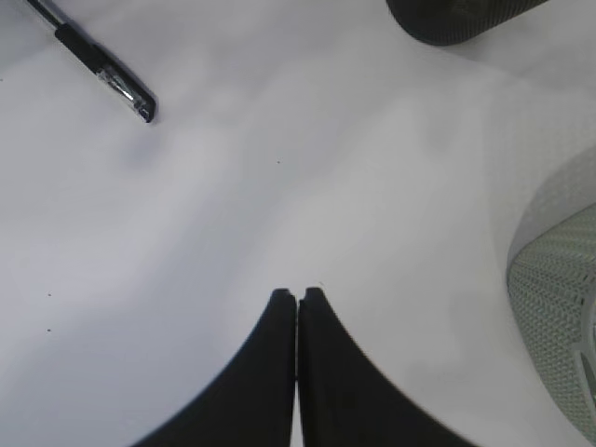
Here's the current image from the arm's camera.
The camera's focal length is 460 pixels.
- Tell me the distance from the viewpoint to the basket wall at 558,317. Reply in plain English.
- The depth of the basket wall at 558,317 is 25.4 centimeters.
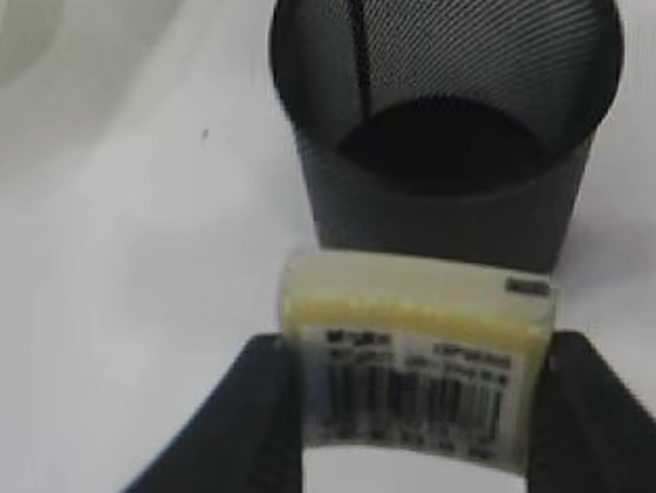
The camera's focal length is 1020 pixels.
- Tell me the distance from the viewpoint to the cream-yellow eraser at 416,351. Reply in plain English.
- The depth of the cream-yellow eraser at 416,351 is 11.3 centimeters.
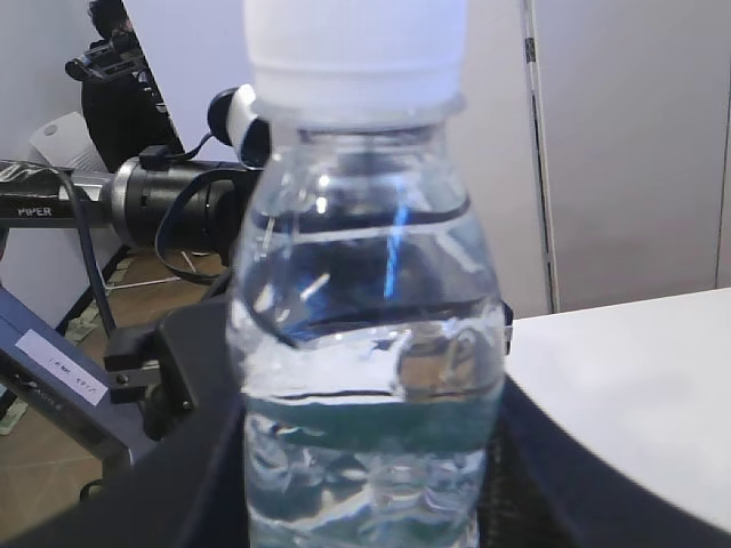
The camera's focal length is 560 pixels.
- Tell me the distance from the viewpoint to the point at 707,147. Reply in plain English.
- The depth of the point at 707,147 is 105.1 centimeters.
